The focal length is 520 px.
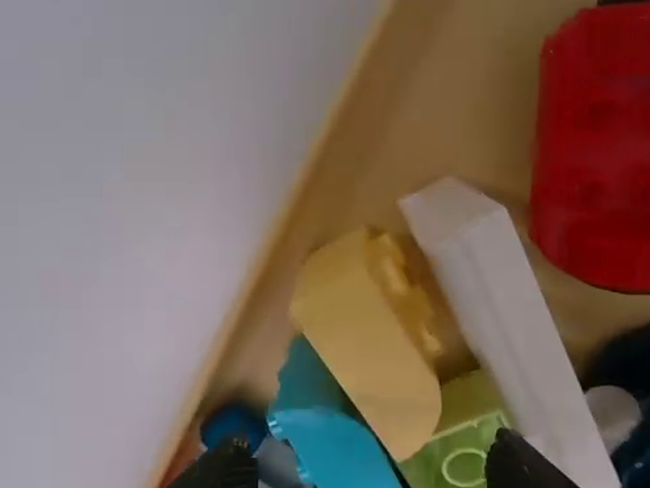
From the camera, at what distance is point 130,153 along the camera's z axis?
134 mm

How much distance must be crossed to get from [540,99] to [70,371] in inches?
5.87

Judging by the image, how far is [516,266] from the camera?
101 mm

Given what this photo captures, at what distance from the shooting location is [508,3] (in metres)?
0.11

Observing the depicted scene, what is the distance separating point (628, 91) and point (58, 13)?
0.12 meters

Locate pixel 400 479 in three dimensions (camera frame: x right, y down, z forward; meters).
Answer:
(0.019, 0.059, 0.125)

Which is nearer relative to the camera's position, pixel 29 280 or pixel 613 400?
pixel 613 400

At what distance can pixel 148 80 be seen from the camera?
0.418 ft

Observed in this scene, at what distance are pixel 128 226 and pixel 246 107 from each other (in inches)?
1.79

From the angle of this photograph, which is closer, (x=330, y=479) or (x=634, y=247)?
(x=634, y=247)

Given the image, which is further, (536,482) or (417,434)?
(417,434)

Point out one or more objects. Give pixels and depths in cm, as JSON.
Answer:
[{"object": "yellow block", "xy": [358, 345], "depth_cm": 10.8}]

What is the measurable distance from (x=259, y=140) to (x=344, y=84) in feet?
0.09

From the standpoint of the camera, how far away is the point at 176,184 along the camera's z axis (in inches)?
5.33

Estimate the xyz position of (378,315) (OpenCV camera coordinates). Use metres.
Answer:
(0.011, 0.015, 0.105)

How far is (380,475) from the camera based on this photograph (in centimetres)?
12.1

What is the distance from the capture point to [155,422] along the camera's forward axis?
0.16 m

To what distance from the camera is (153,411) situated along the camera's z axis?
0.16m
